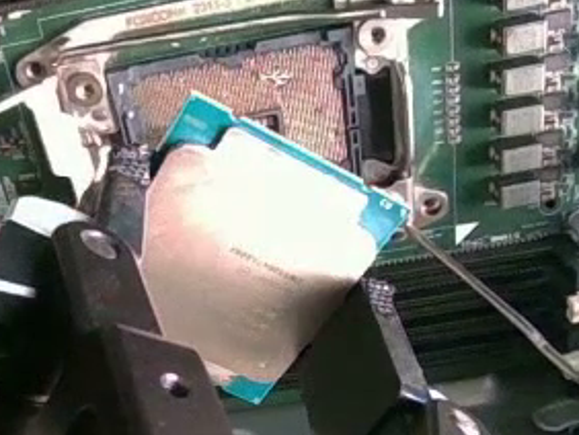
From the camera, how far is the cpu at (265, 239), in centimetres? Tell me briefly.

It's about 14.6 cm away.

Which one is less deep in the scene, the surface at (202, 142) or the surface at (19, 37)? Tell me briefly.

It looks like the surface at (202, 142) is nearer.

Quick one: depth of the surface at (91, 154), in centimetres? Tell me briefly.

It's 20.1 cm away.

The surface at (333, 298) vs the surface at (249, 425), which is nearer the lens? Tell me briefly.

The surface at (333, 298) is the nearer one.

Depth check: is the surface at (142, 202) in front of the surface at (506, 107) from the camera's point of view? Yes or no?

yes

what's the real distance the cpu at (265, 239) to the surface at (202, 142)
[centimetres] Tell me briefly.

Approximately 2.1 cm.

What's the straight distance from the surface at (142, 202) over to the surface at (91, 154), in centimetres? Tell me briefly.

It's about 7.8 cm.

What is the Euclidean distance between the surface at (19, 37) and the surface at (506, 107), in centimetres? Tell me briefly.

Approximately 12.0 cm.

